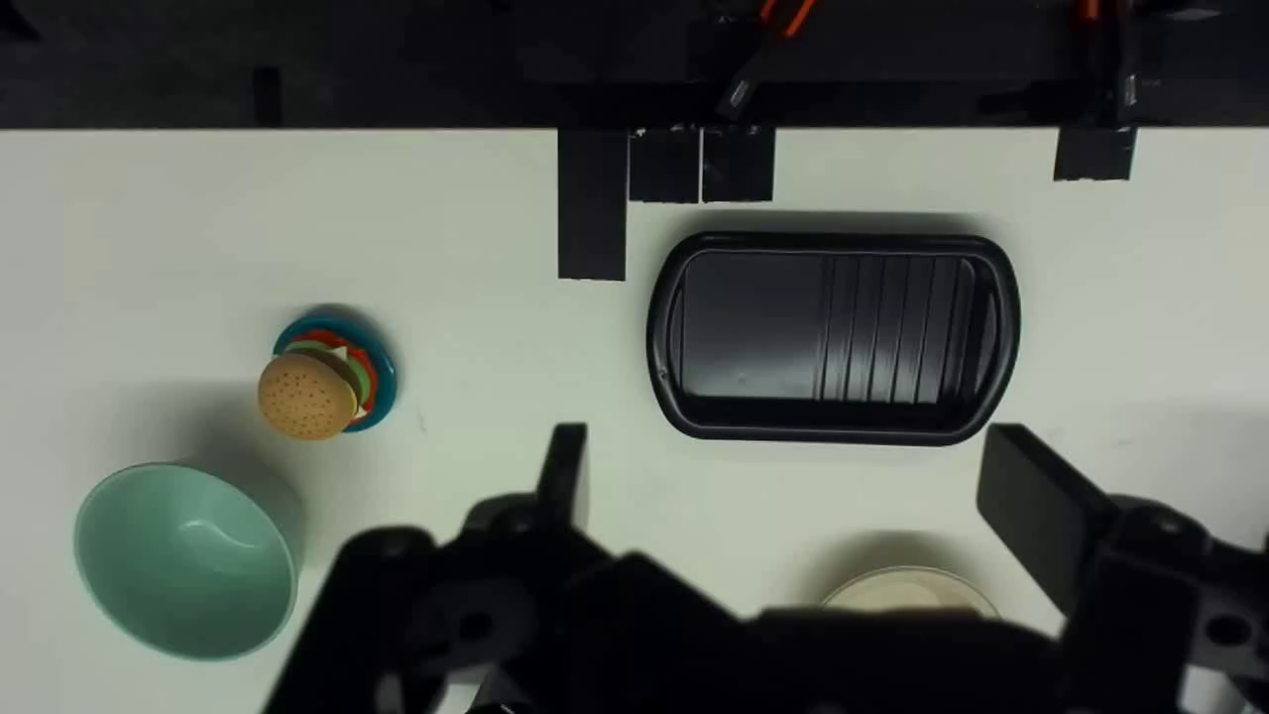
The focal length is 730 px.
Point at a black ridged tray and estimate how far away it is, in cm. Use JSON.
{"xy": [838, 338], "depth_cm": 53.8}
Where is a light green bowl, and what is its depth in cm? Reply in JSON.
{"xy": [189, 565], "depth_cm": 60.3}
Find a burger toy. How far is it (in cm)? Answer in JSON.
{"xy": [309, 396], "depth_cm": 51.7}
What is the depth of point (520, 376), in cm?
56.8
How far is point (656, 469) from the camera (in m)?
0.59
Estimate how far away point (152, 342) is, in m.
0.58
